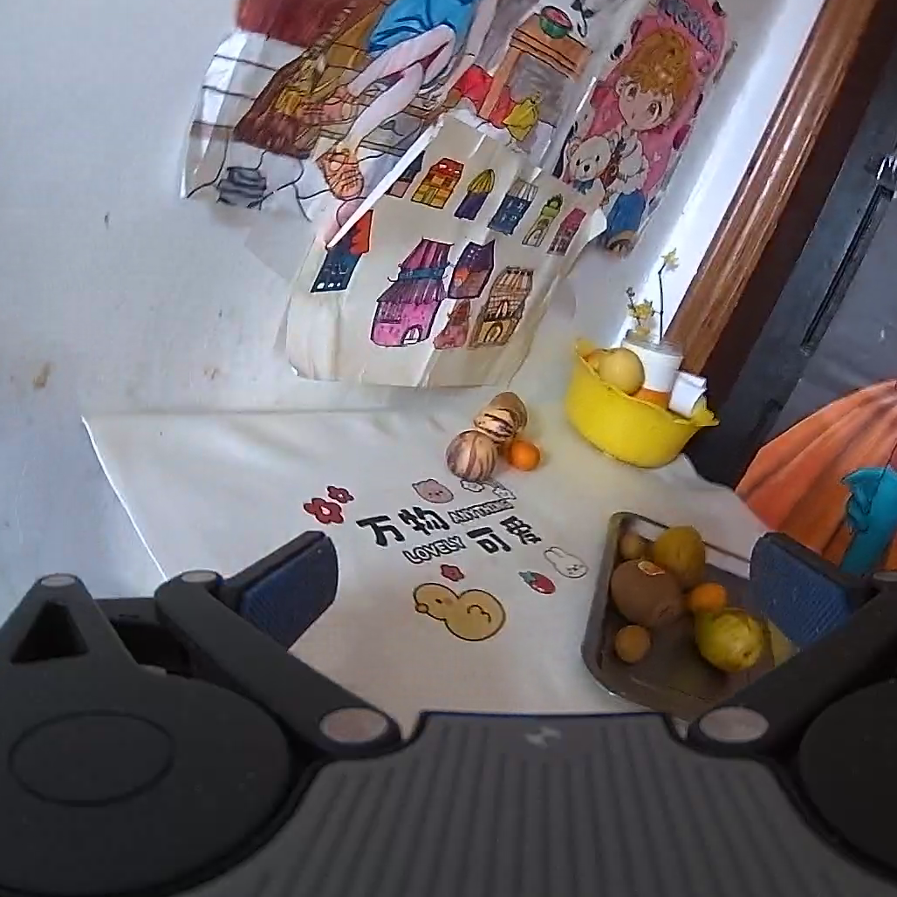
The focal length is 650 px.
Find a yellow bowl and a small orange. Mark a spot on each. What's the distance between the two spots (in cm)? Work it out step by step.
Yellow bowl: pixel (647, 435), depth ≈ 80.3 cm
Small orange: pixel (525, 455), depth ≈ 68.3 cm
Offset in the image plane ≈ 14.9 cm
Depth offset = 80.3 - 68.3 = 12.0 cm
Total distance = √(offset in the image plane² + depth offset²) = √(14.9² + 12.0²) = 19.1 cm
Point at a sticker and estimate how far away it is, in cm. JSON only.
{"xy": [472, 616], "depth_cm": 43.2}
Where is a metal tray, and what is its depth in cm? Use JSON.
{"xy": [675, 683], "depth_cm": 45.1}
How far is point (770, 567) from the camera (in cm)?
12.7
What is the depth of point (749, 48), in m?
0.842
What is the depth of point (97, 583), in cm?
46.1
